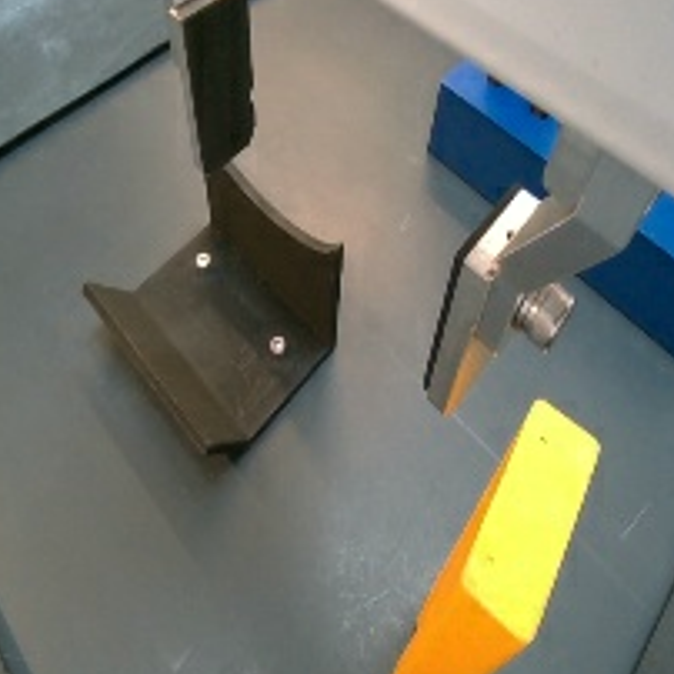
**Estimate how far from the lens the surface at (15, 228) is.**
Roughly 37.7cm.

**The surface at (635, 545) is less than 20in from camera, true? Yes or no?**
Yes

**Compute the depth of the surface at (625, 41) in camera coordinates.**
About 6.4cm from the camera.

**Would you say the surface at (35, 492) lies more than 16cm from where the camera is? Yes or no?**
Yes

